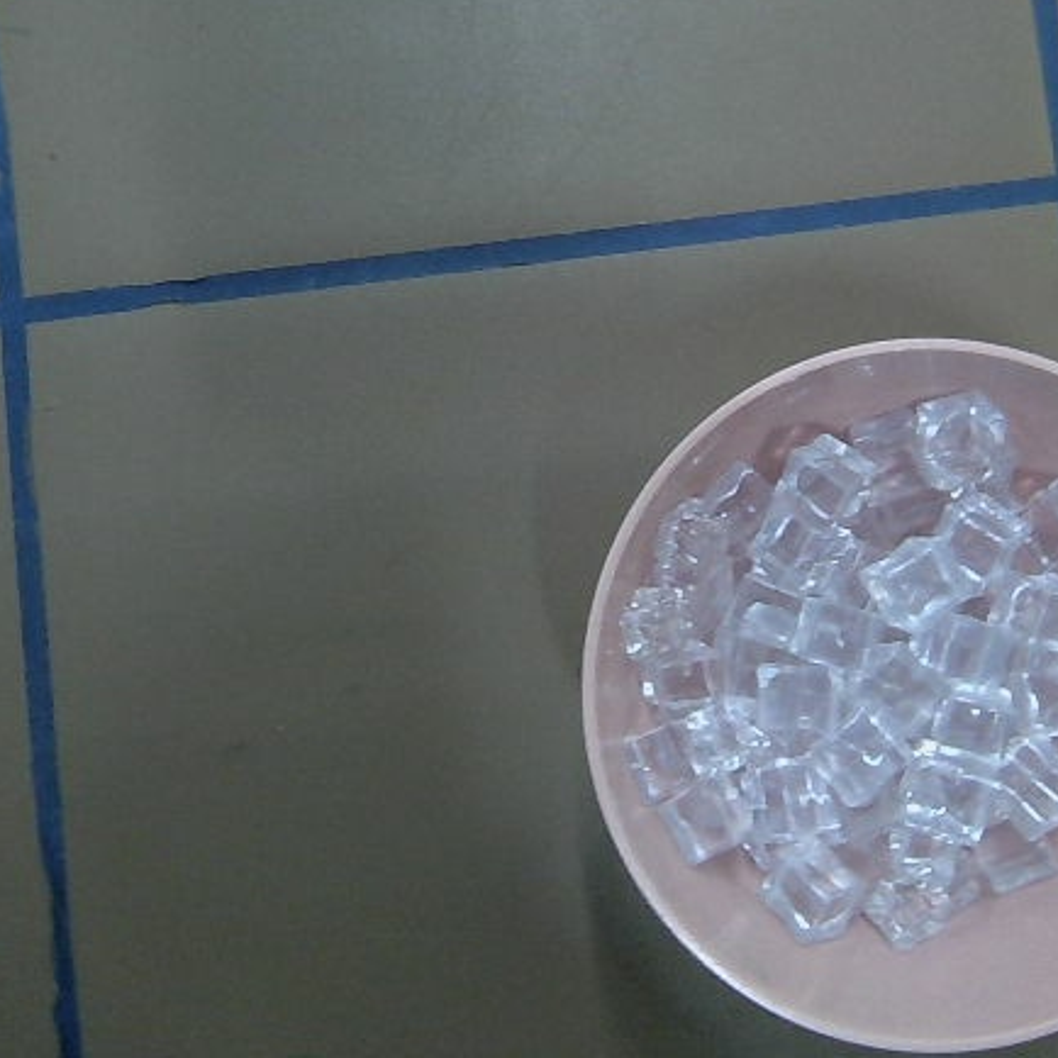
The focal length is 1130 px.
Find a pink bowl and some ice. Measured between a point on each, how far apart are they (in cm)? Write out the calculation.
Pink bowl: at (1044, 954), depth ≈ 34.2 cm
Ice: at (915, 583), depth ≈ 36.7 cm
Gap across the image ≈ 11.5 cm
Depth gap = 36.7 - 34.2 = 2.5 cm
Distance = √(gap across the image² + depth gap²) = √(11.5² + 2.5²) = 11.8 cm
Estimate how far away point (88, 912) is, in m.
0.41
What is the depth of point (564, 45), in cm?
43.1
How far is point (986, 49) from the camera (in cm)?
43.2
